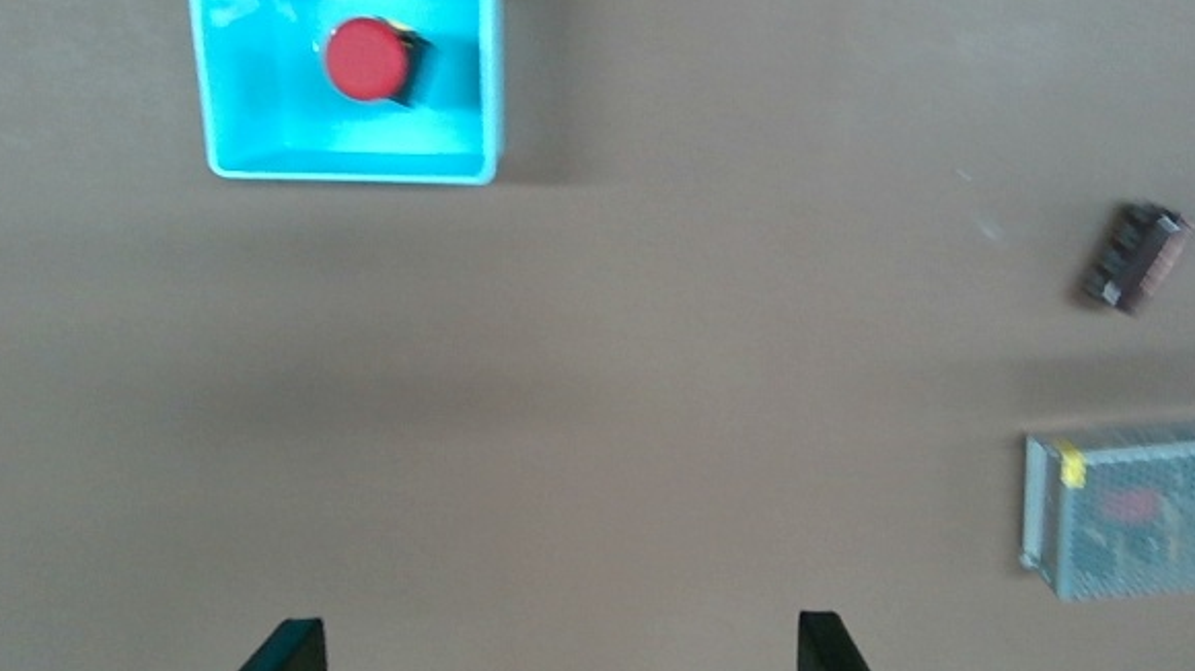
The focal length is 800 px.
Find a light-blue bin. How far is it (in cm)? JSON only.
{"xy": [344, 159], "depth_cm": 44.9}
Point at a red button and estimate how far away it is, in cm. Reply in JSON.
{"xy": [367, 58], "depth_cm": 37.8}
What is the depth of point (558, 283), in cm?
48.6
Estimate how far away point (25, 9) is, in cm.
44.8
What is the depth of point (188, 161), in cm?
47.1
